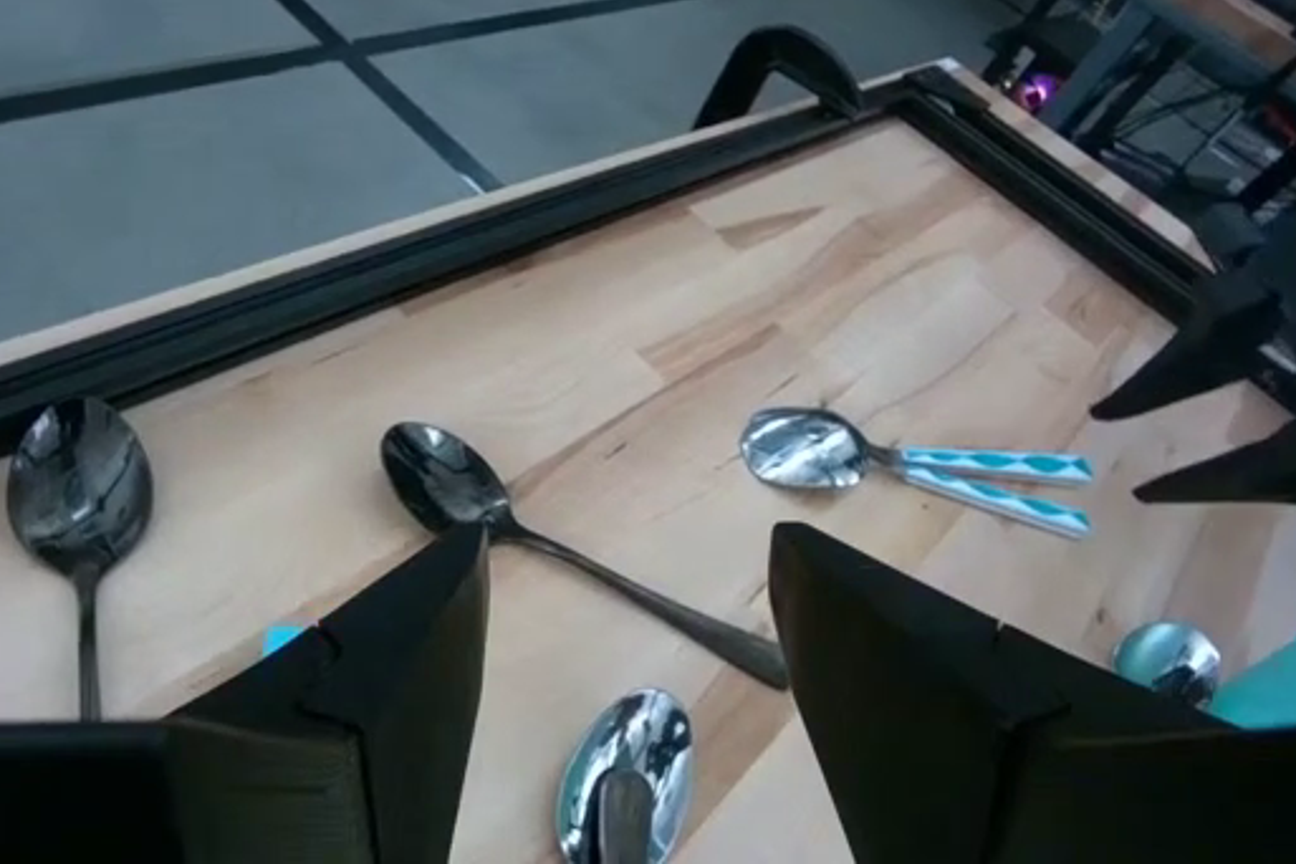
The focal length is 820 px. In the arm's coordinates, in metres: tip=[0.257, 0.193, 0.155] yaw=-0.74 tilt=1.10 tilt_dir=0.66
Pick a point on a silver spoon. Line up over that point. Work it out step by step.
Silver spoon: at (637, 738)
Going straight down, the gripper lands at: (412, 854)
Error right in the picture ~ 0.062 m
Error up in the picture ~ 0.032 m
Picture right, in the arm's axes = (cos(yaw), sin(yaw)) = (cos(-0.74), sin(-0.74)) = (0.738, -0.674)
Picture up, in the arm's axes = (-sin(yaw), cos(yaw)) = (0.674, 0.738)
Move = error right * picture right + error up * picture up = 0.062 * (0.738, -0.674) + 0.032 * (0.674, 0.738) = (0.067, -0.018) m
Target = tip + move = (0.257, 0.193) + (0.067, -0.018) = (0.324, 0.175) m
Length of the move = sqrt(0.067**2 + (-0.018)**2) = 0.069 m
Lined up before moving (within 0.02 m)? 0.069 >= 0.02, so no
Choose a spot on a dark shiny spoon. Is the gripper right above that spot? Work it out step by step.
Dark shiny spoon: at (448, 483)
Going straight down, the gripper lands at: (412, 854)
Error right in the picture ~ -0.004 m
Error up in the picture ~ 0.111 m
Picture right, in the arm's axes = (cos(yaw), sin(yaw)) = (cos(-0.74), sin(-0.74)) = (0.738, -0.674)
Picture up, in the arm's axes = (-sin(yaw), cos(yaw)) = (0.674, 0.738)
Move = error right * picture right + error up * picture up = -0.004 * (0.738, -0.674) + 0.111 * (0.674, 0.738) = (0.072, 0.085) m
Target = tip + move = (0.257, 0.193) + (0.072, 0.085) = (0.329, 0.278) m
Length of the move = sqrt(0.072**2 + 0.085**2) = 0.111 m
Lined up (within 0.02 m)? 0.111 >= 0.02, so no
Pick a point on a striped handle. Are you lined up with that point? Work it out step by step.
Striped handle: at (1054, 519)
Going straight down, the gripper lands at: (412, 854)
Error right in the picture ~ 0.295 m
Error up in the picture ~ 0.166 m
Picture right, in the arm's axes = (cos(yaw), sin(yaw)) = (cos(-0.74), sin(-0.74)) = (0.738, -0.674)
Picture up, in the arm's axes = (-sin(yaw), cos(yaw)) = (0.674, 0.738)
Move = error right * picture right + error up * picture up = 0.295 * (0.738, -0.674) + 0.166 * (0.674, 0.738) = (0.330, -0.076) m
Target = tip + move = (0.257, 0.193) + (0.330, -0.076) = (0.587, 0.117) m
Length of the move = sqrt(0.330**2 + (-0.076)**2) = 0.339 m
Lined up (within 0.02 m)? 0.339 >= 0.02, so no
